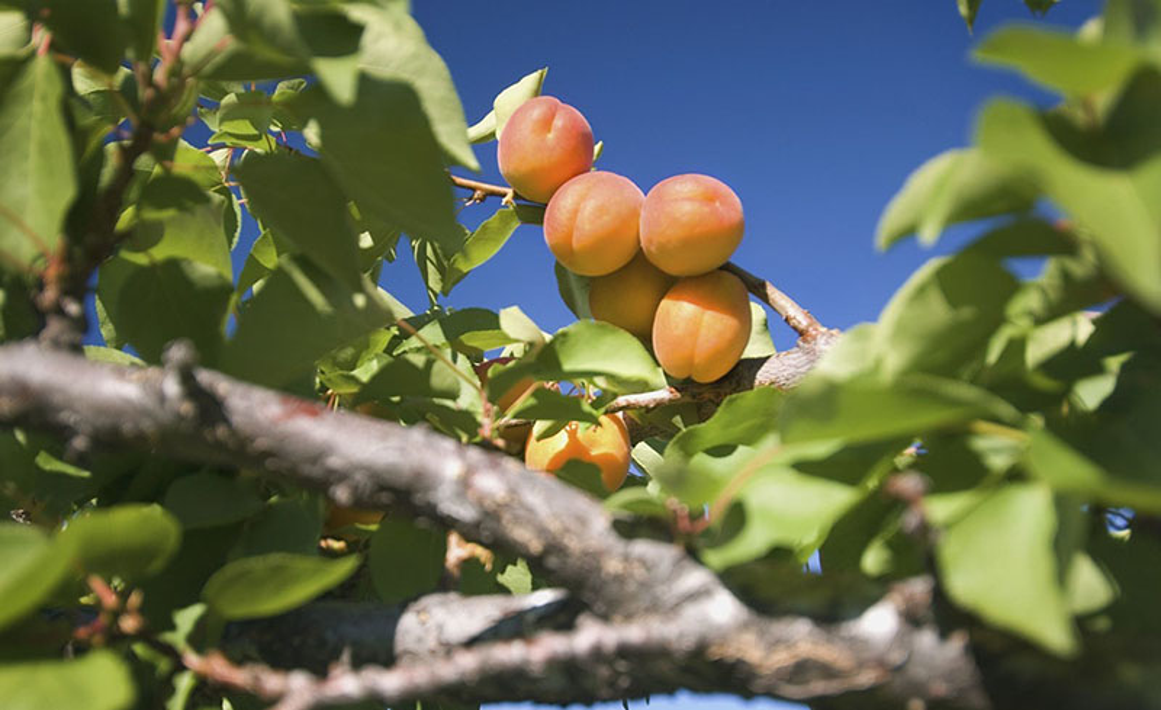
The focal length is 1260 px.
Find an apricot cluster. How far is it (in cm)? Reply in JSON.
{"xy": [632, 253], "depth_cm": 53.7}
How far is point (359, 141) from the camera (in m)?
0.350
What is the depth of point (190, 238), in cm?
36.7
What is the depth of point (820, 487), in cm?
29.3
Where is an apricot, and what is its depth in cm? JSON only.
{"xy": [703, 325], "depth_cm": 50.5}
